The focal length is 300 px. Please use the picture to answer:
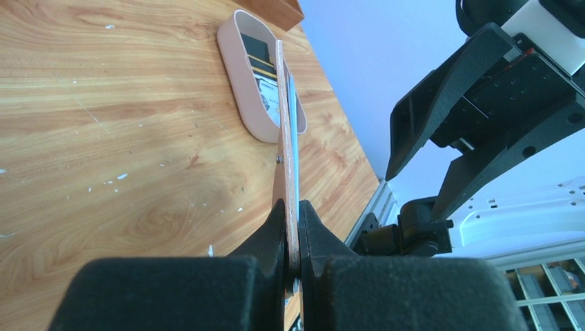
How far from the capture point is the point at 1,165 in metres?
0.179

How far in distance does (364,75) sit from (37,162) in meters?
0.690

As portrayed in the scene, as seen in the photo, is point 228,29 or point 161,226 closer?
point 161,226

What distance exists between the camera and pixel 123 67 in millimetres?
274

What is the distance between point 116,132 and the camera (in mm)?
246

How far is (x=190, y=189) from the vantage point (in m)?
0.284

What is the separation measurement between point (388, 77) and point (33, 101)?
2.248 feet

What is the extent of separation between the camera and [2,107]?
0.190 meters

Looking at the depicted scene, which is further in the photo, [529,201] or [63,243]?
[529,201]

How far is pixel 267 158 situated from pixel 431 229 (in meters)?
0.262

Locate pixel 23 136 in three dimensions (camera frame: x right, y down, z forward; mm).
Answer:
(-180, -21, 193)

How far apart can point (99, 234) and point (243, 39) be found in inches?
12.44

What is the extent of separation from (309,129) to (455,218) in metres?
0.276

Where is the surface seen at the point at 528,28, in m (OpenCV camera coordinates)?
(0.155, -0.094, 0.197)

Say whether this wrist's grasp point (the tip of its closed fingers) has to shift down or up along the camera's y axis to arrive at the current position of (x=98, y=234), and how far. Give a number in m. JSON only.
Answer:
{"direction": "down", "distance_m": 0.028}

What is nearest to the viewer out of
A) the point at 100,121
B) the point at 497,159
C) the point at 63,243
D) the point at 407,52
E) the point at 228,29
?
the point at 63,243

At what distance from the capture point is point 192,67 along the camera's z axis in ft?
1.154

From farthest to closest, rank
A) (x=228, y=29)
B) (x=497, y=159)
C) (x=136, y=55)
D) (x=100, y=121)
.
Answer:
1. (x=228, y=29)
2. (x=136, y=55)
3. (x=100, y=121)
4. (x=497, y=159)

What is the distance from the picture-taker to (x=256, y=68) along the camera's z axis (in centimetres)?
42.0

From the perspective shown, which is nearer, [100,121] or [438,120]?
[438,120]

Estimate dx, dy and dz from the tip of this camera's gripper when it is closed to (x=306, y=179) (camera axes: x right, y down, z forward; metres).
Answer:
(0.014, -0.001, 0.319)

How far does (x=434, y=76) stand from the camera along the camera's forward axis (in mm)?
229

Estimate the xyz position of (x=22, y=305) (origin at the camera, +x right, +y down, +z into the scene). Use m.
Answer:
(-0.153, 0.076, 0.164)

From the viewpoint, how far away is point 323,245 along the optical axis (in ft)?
0.293

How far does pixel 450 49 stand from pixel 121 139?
0.679m

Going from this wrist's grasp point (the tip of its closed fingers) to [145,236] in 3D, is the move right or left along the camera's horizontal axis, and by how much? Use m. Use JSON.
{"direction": "left", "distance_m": 0.119}

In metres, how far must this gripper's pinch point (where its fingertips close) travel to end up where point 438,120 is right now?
0.130
